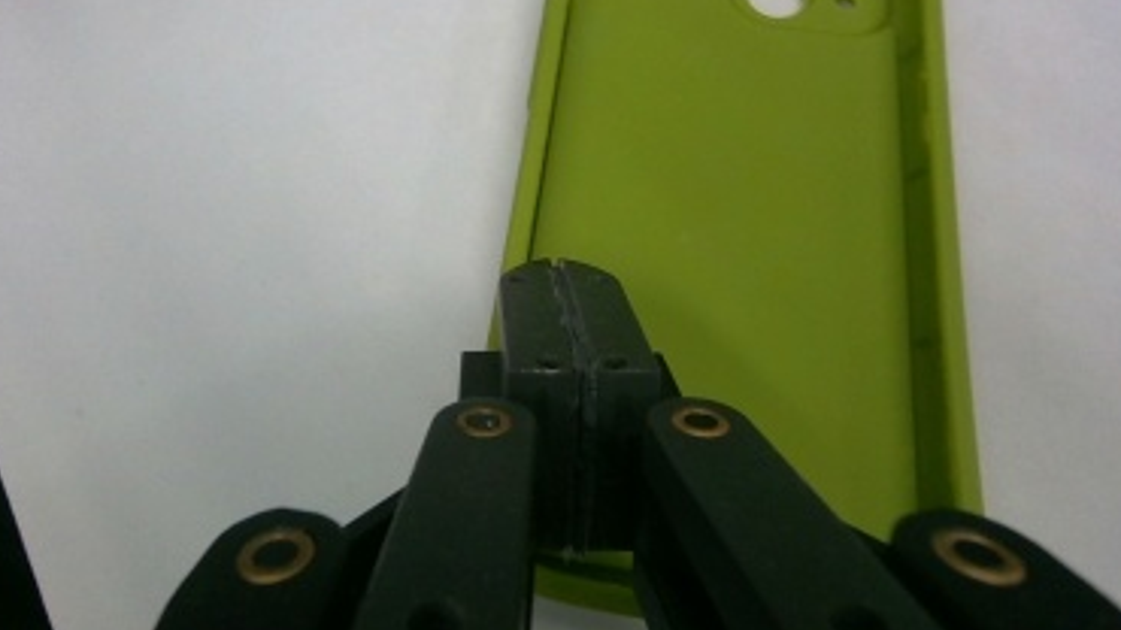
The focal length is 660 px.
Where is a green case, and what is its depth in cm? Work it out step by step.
Pixel: (734, 177)
Edge pixels: (511, 241), (952, 206)
Size in pixels = √((952 − 511)² + (241 − 206)²) = 442 px
True size ≈ 8.4 cm
Depth = focal length × true size / size in pixels = 660 × 8.4 / 442 = 12.5 cm
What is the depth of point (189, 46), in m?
0.146
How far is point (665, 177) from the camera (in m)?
0.127
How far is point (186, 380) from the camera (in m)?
0.120
